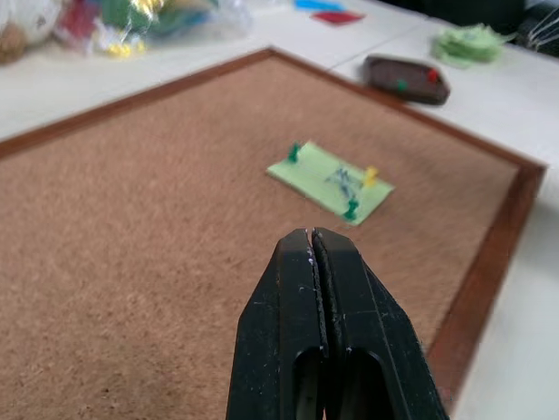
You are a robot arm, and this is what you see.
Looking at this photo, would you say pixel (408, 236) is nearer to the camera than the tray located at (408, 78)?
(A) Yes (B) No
A
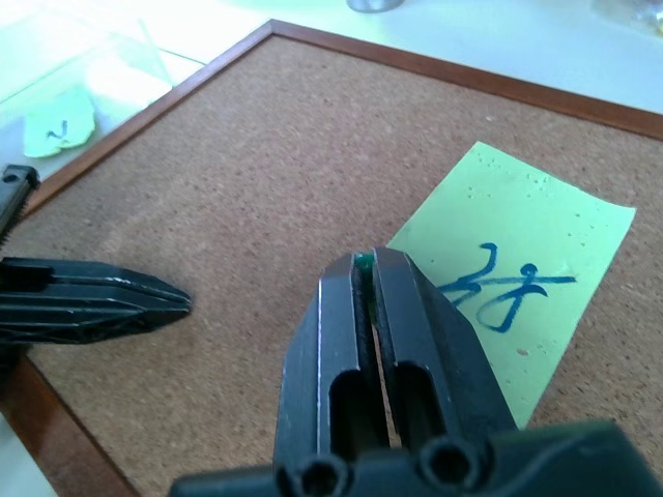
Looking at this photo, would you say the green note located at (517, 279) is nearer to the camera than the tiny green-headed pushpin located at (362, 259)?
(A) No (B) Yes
A
